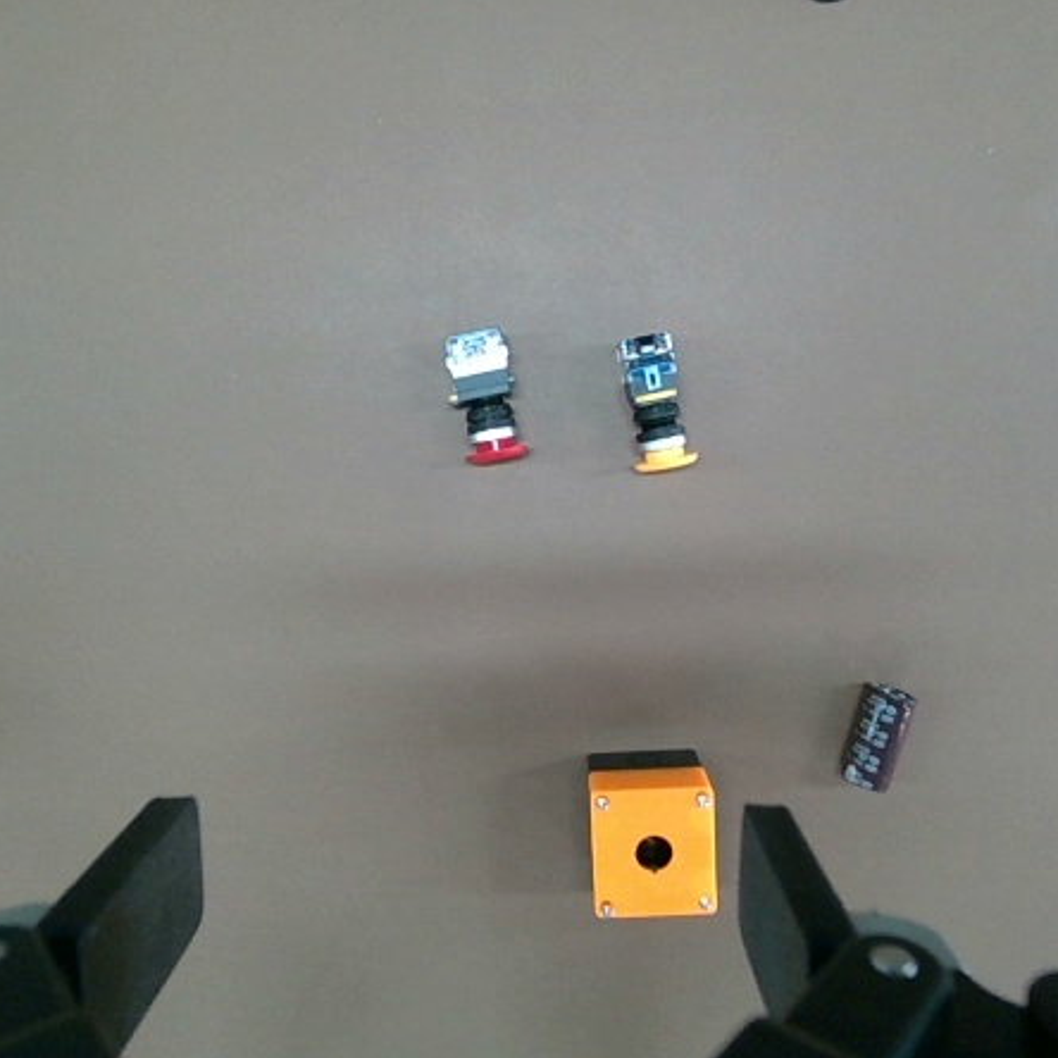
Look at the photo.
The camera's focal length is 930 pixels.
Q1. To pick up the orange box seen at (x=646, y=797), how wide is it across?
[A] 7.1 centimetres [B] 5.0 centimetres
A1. A

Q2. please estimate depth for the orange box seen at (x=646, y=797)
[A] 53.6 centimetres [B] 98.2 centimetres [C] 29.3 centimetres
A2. A

